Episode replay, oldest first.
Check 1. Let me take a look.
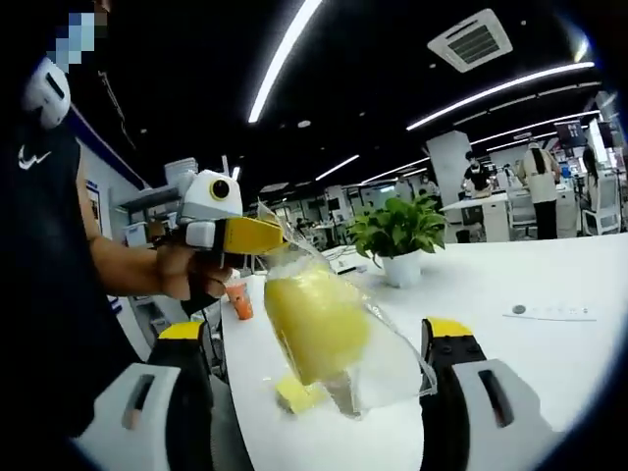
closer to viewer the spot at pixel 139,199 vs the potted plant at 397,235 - The potted plant at 397,235
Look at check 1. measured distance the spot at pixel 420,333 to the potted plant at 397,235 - 30cm
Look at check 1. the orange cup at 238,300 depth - 73cm
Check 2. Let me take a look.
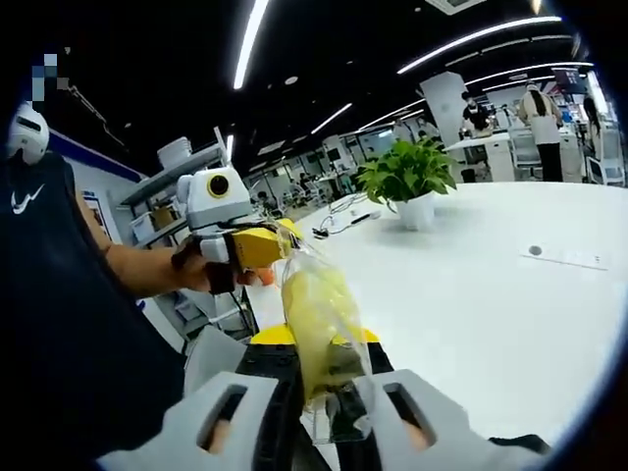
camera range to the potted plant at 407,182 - 55cm
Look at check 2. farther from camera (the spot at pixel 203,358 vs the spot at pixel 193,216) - The spot at pixel 203,358
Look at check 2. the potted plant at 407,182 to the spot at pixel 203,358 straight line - 66cm
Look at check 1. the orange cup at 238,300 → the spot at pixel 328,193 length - 554cm
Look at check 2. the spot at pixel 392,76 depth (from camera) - 343cm
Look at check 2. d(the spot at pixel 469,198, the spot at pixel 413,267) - 51cm
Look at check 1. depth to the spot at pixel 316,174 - 580cm
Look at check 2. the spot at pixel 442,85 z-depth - 333cm
